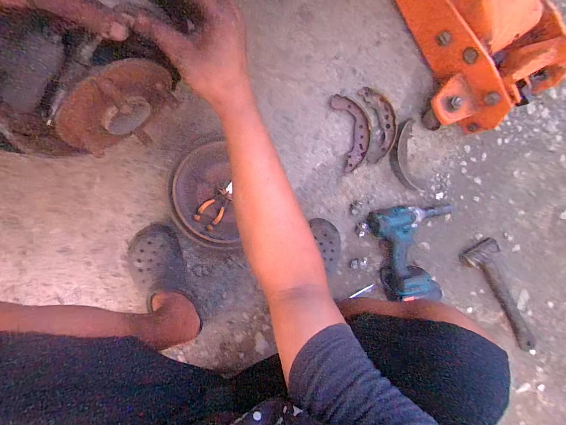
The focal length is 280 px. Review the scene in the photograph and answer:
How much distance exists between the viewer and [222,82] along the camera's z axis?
10.60 inches

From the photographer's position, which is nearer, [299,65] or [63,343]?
[63,343]

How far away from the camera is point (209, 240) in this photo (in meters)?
0.676

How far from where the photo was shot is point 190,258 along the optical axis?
0.662 meters

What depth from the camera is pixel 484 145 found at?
2.436ft

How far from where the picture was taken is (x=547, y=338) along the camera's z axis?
73.7 cm

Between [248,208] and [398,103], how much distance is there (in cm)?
57.1

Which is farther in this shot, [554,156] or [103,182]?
[554,156]

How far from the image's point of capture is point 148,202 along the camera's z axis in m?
0.639

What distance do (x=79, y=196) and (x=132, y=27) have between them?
51.3 cm

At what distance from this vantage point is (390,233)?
0.655 metres

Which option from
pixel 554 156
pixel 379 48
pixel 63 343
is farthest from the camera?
pixel 554 156

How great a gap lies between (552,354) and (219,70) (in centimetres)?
106.8

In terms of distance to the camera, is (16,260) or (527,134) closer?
(16,260)

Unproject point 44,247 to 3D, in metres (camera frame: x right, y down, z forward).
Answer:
(-0.520, 0.077, 0.605)

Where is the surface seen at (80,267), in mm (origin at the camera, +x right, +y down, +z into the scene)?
(-454, 125, 620)

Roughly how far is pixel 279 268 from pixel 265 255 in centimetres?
2.3

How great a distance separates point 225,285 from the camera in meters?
0.693

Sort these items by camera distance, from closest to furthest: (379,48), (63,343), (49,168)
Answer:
(63,343)
(49,168)
(379,48)

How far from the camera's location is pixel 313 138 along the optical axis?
0.660 metres

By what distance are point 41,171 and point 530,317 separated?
4.113ft

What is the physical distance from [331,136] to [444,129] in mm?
293

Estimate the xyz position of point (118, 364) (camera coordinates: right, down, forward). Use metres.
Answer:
(-0.203, 0.187, 0.341)
